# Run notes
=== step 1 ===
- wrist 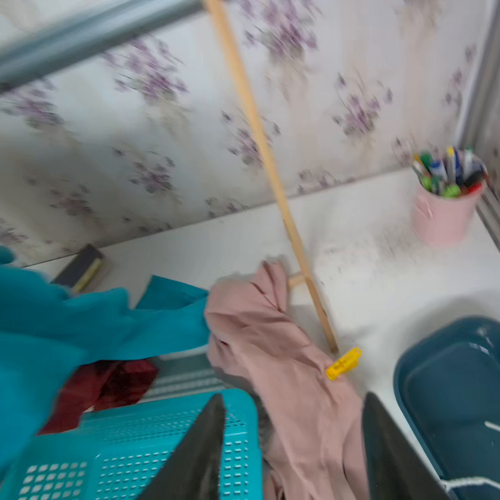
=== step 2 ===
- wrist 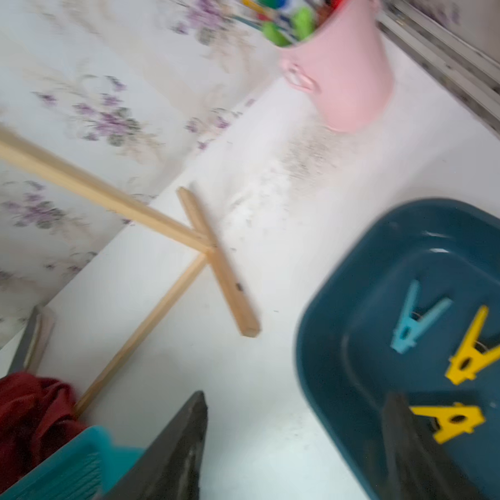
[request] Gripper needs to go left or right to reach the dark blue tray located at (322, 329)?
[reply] right
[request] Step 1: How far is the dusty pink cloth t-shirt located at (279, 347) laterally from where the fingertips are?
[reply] left by 20 mm
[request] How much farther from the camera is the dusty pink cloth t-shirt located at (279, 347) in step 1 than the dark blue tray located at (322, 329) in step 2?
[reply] 167 mm
